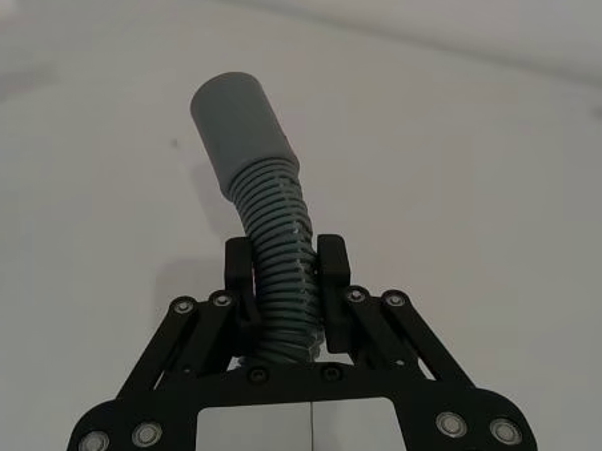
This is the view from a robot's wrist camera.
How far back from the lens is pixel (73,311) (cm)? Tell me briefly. Roughly 21.9 cm from the viewpoint.
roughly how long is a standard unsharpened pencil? It's about 19 cm long.
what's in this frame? A black two-finger gripper is holding a grey ribbed hose with a smooth cylindrical end, against a plain pale background.
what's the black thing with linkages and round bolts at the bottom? a robot gripper
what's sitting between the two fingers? A ribbed hose is between the gripper's fingers.
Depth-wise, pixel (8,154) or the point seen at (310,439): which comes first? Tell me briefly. It looks like the point seen at (310,439) is nearer.
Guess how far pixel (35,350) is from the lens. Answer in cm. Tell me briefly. Somewhere near 20.9 cm.
